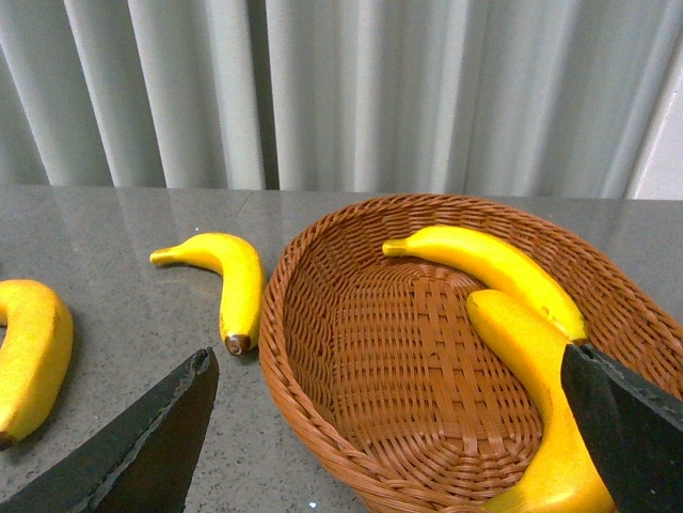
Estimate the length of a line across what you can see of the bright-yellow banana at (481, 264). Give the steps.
Physical size ≈ 15.6 cm
Edges: (414, 234), (577, 308)
Size in pixels = √((577 - 414)² + (308 - 234)²) = 179 px
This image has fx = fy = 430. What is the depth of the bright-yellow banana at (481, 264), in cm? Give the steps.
Distance from the camera = focal length · physical size / size in pixels = 430 · 15.6 / 179 = 37.5 cm
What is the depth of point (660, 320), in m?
0.27
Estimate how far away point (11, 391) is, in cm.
25.2
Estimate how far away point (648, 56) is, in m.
0.55
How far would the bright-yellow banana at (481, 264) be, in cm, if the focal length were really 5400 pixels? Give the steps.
Distance from the camera = focal length · physical size / size in pixels = 5400 · 15.6 / 179 = 470.6 cm
